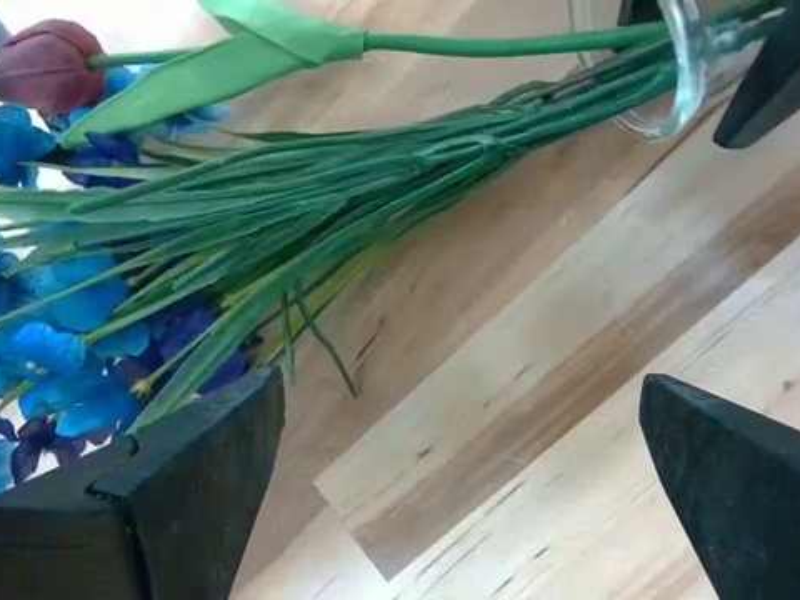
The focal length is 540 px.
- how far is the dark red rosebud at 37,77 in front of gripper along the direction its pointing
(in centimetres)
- Still 10.4 centimetres.
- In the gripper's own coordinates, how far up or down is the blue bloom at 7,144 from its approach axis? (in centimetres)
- It's 4.5 centimetres up.
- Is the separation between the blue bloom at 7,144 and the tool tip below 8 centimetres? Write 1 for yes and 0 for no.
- 0
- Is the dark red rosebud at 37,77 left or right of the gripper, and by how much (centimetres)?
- I'd say 14.3 centimetres left.
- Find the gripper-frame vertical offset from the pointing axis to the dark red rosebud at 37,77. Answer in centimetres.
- Move the gripper 6.6 centimetres up.
